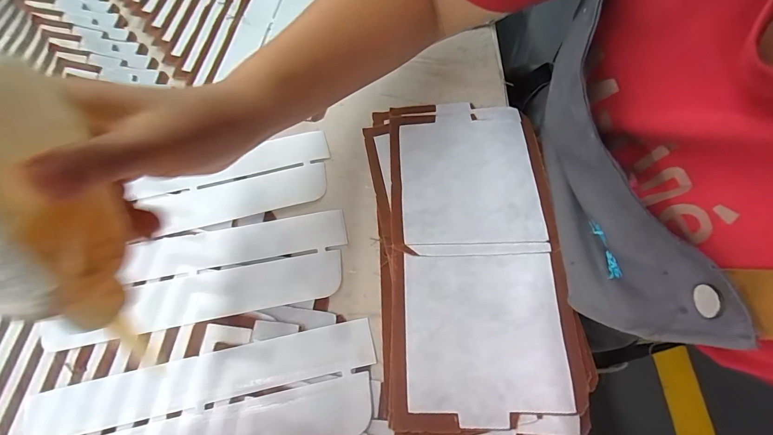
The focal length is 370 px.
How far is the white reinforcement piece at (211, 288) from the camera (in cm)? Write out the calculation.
Edges: (40, 323), (340, 263)
True span ≈ 22.7 cm
Apparent span = √((340 − 40)² + (323 − 263)²) = 306 px
Distance = focal length × true span / apparent span = 370 × 22.7 / 306 = 27.4 cm
